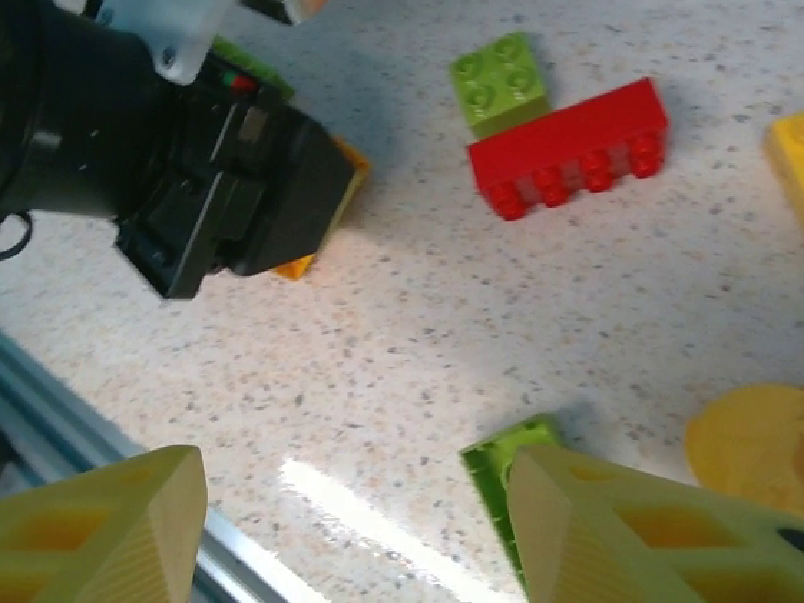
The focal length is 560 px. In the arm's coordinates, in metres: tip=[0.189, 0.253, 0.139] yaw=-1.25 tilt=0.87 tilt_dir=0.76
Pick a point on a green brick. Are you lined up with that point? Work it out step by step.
Green brick: pixel (499, 88)
Spot straight below the gripper: (504, 456)
Error right in the image ≈ 0.012 m
Error up in the image ≈ 0.136 m
Image right, in the arm's axes = (cos(yaw), sin(yaw)) = (cos(-1.25), sin(-1.25)) = (0.315, -0.949)
Image up, in the arm's axes = (-sin(yaw), cos(yaw)) = (0.949, 0.315)
Move = error right × image right + error up × image up = 0.012 × (0.315, -0.949) + 0.136 × (0.949, 0.315) = (0.133, 0.031) m
Goal = tip + move = (0.189, 0.253) + (0.133, 0.031) = (0.322, 0.284) m
Distance to move = √(0.133² + 0.031²) = 0.137 m
Lined up (within 0.02 m)? 0.137 ≥ 0.02, so no
